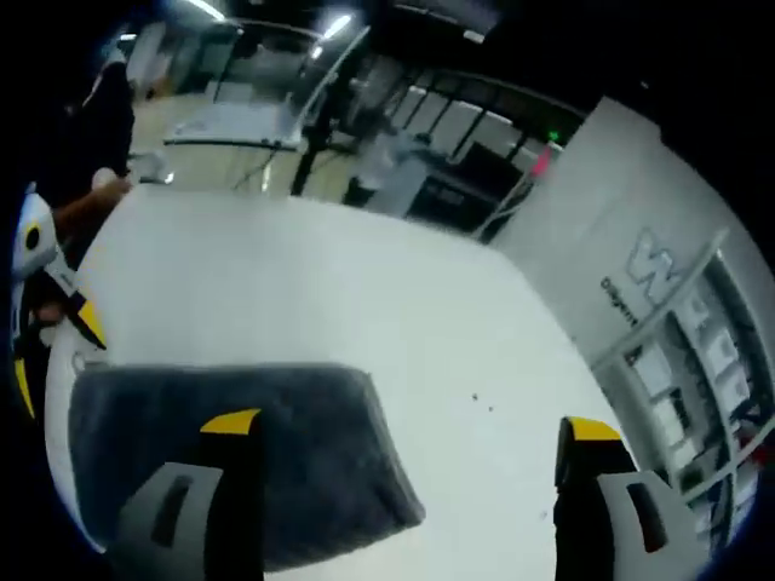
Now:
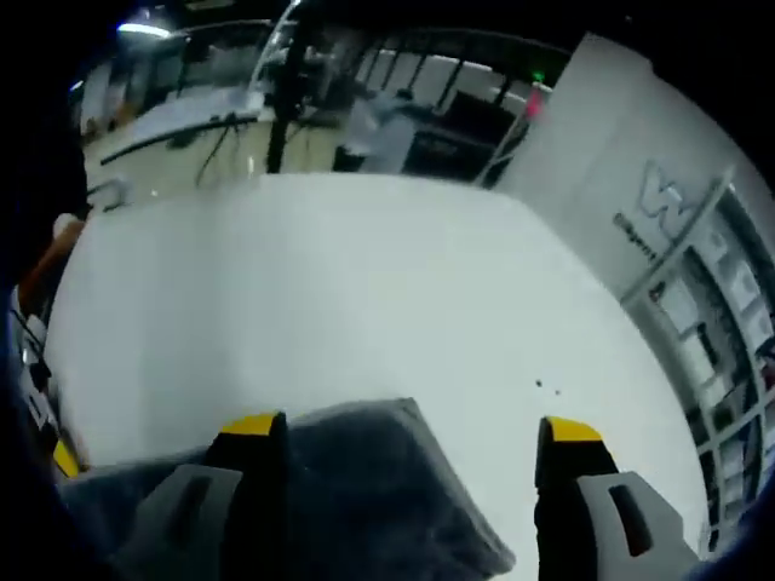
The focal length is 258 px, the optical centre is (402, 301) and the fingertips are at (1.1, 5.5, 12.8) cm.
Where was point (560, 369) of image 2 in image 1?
[504, 393]
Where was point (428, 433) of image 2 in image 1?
[375, 395]
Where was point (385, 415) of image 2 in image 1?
[344, 373]
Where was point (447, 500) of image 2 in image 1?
[377, 446]
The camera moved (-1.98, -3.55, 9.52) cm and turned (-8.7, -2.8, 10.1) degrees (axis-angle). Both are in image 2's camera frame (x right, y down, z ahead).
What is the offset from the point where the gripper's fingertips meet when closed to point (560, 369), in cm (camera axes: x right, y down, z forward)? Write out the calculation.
Match in image 1: (504, 393)
Lens distortion: too large to triangulate
Depth ≈ 29.7 cm
Right of the camera ≈ 21.5 cm
Down from the camera ≈ 9.3 cm
From the fingertips = (right, down, depth) − fingertips = (21.5, 9.3, 29.7) − (1.1, 5.5, 12.8) = (20.4, 3.8, 16.9) cm
Between the fingers? no
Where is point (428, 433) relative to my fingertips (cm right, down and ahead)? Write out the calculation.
Match in image 1: (375, 395)
Lens distortion: small
With the camera's turn undone = (375, 395) rotated by (8.7, 2.8, -10.1) degrees = (401, 355)
Parallax in y = 355 − 433 = -78 px
Pixels from centre = 355 − 301 = 54 px
Depth = (focal length × move down − pixels from centre × move ahead) ÷ parallax = (258 × (-3.55) − 54 × 9.52) ÷ (-78) = (-915.9 − 514.08) ÷ (-78) = -1429.98 ÷ (-78) = 18.3 cm
Right of the camera ≈ 2.0 cm
Down from the camera ≈ 10.4 cm
From the fingertips = (right, down, depth) − fingertips = (2.0, 10.4, 18.3) − (1.1, 5.5, 12.8) = (0.9, 4.9, 5.5) cm
Between the fingers? no
